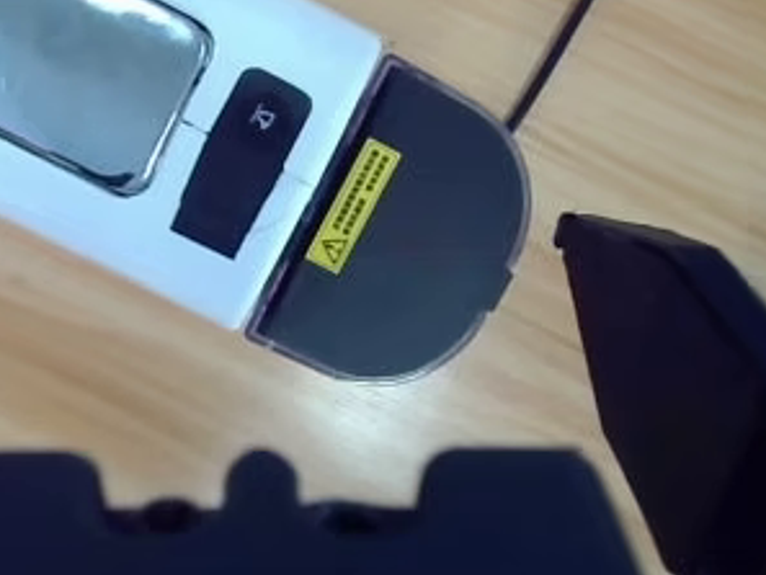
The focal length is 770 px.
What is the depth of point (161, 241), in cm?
20.8
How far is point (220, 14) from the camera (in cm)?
20.1
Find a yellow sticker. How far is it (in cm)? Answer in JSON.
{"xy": [341, 230], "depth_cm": 25.2}
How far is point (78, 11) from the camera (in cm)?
19.5
